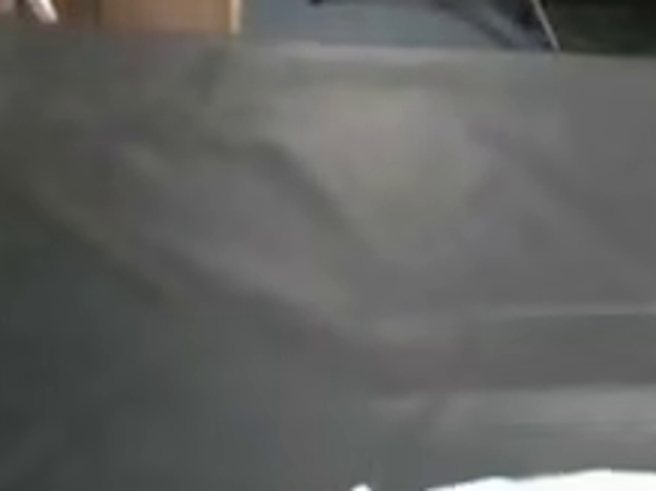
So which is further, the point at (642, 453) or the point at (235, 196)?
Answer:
point at (235, 196)
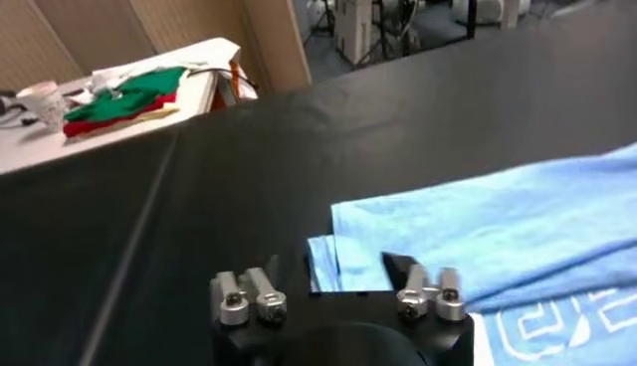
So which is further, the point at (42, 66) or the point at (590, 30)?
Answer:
point at (42, 66)
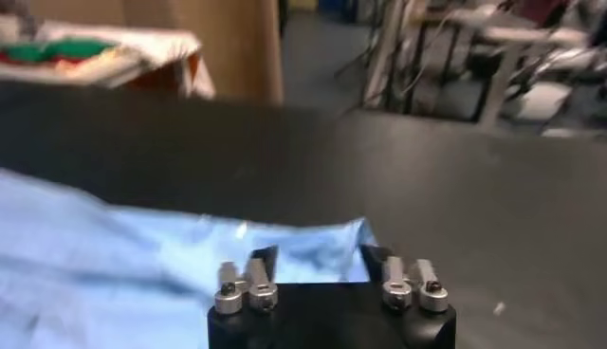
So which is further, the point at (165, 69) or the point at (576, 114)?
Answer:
point at (576, 114)
